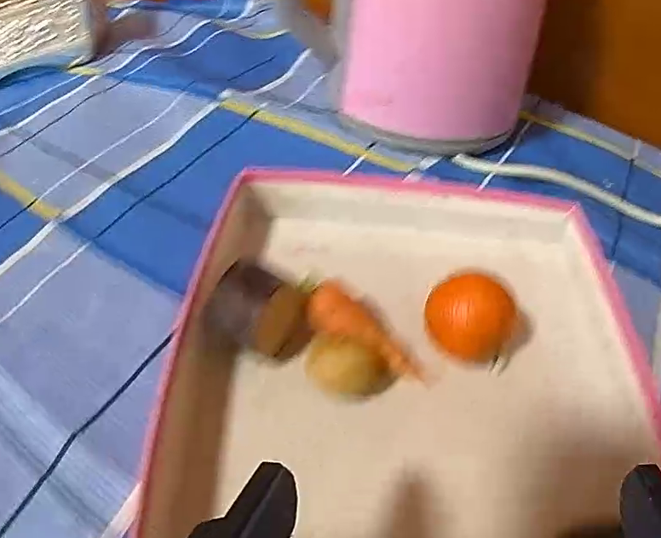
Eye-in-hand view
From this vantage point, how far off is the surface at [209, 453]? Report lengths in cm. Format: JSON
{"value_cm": 18.7}
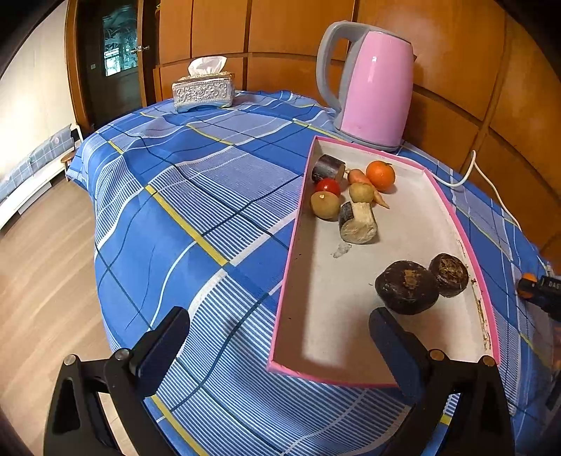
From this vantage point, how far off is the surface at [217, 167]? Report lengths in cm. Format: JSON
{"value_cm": 26.2}
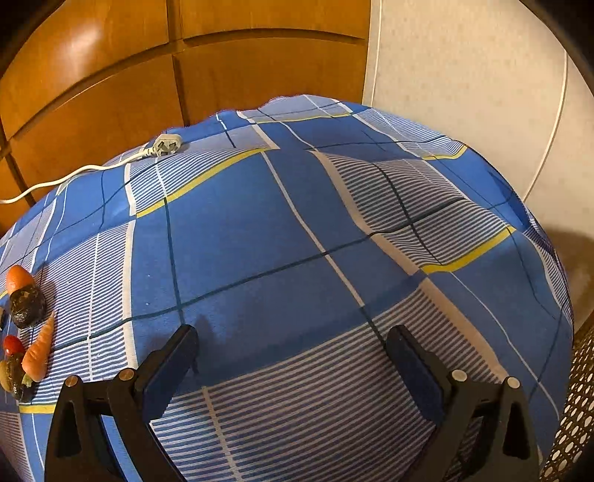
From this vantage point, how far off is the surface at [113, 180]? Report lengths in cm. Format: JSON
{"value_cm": 18.3}
